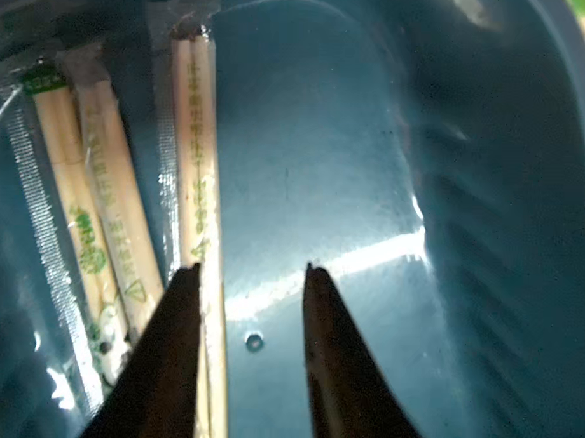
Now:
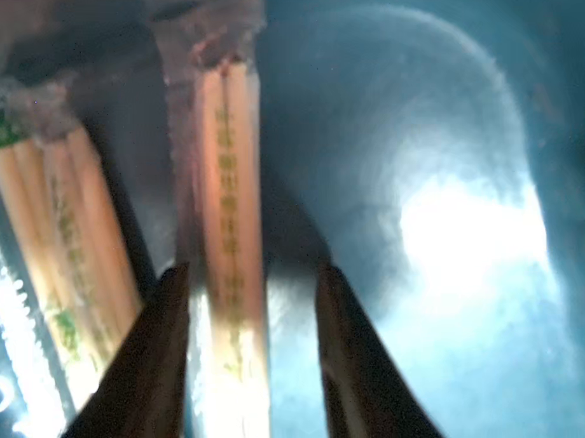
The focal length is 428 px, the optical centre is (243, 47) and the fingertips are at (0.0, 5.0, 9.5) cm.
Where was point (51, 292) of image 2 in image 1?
[75, 200]
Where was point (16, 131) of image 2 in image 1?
[57, 80]
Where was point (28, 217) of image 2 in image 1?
[61, 143]
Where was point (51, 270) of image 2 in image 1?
[77, 182]
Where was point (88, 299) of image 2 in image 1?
[105, 200]
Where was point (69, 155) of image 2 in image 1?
[97, 99]
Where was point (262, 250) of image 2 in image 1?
[217, 161]
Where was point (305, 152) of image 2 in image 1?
[247, 93]
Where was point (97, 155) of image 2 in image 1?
[115, 98]
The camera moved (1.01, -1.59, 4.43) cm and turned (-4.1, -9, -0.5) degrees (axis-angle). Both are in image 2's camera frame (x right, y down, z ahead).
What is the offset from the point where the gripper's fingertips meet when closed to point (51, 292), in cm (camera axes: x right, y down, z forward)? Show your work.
Match in image 1: (75, 200)
Lens distortion: small
Without the rotation = (75, 200) rotated by (4.1, 9, 0.5) degrees = (150, 159)
Disparity in y = 159 − 292 = -133 px
Pixels from centre = 159 − 47 = 112 px
Depth = (focal length × move down − pixels from centre × move ahead) ÷ disparity = (428 × (-1.59) − 112 × 4.43) ÷ (-133) = (-680.52 − 496.16) ÷ (-133) = -1176.68 ÷ (-133) = 8.8 cm
Right of the camera ≈ -4.0 cm
Down from the camera ≈ 4.8 cm
Offset = (right, down, depth) − fingertips = (-4.0, 4.8, 8.8) − (0.0, 5.0, 9.5) = (-4.0, -0.2, -0.7) cm
Between the fingers? maybe
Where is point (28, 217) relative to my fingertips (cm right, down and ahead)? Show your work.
Match in image 1: (61, 143)
Lens distortion: small
Without the rotation = (61, 143) rotated by (4.1, 9, 0.5) degrees = (137, 106)
Disparity in y = 106 − 217 = -111 px
Pixels from centre = 106 − 47 = 59 px
Depth = (focal length × move down − pixels from centre × move ahead) ÷ disparity = (428 × (-1.59) − 59 × 4.43) ÷ (-111) = (-680.52 − 261.37) ÷ (-111) = -941.89 ÷ (-111) = 8.5 cm
Right of the camera ≈ -4.3 cm
Down from the camera ≈ 3.2 cm
Offset = (right, down, depth) − fingertips = (-4.3, 3.2, 8.5) − (0.0, 5.0, 9.5) = (-4.3, -1.8, -1.0) cm
Between the fingers? no
